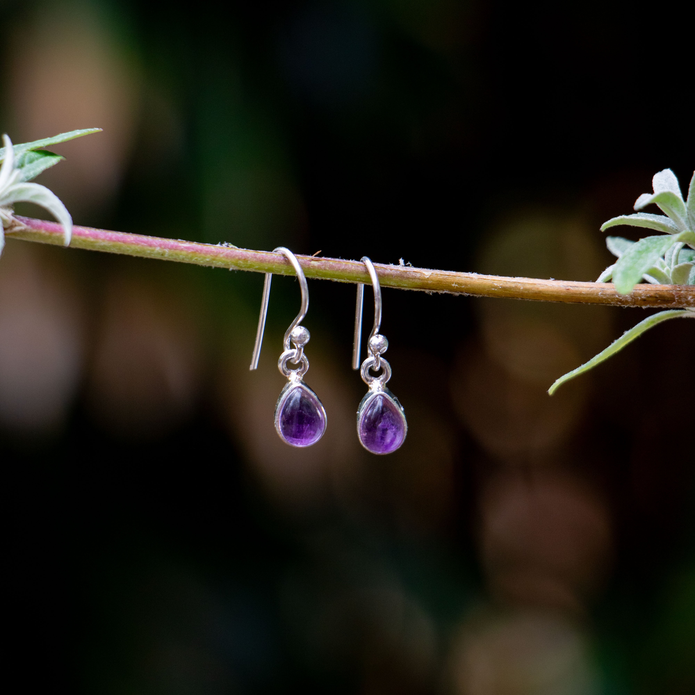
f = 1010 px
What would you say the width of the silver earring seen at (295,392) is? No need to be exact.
7 millimetres
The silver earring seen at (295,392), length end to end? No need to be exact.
27 millimetres
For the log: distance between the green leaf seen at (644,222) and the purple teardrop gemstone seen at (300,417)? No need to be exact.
50 millimetres
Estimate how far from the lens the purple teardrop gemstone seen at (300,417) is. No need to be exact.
134 millimetres
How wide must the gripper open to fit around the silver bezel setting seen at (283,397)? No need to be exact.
6 millimetres
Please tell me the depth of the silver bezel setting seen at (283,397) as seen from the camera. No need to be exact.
132 millimetres
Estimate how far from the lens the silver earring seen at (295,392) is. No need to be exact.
133 millimetres
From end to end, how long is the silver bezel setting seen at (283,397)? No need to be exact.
10 millimetres
